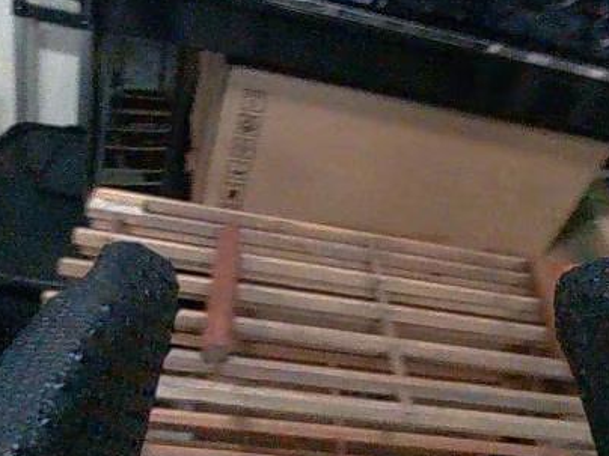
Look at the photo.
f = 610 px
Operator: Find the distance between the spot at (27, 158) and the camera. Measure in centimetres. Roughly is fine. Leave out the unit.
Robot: 100
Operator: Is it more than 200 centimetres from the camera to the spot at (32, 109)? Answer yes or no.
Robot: no
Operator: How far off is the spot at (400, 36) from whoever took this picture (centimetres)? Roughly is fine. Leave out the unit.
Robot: 58
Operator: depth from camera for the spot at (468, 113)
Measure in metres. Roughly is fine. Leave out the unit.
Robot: 0.64
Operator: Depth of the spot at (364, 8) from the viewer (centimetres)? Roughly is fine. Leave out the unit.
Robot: 57
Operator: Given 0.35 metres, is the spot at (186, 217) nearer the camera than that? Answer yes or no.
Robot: no
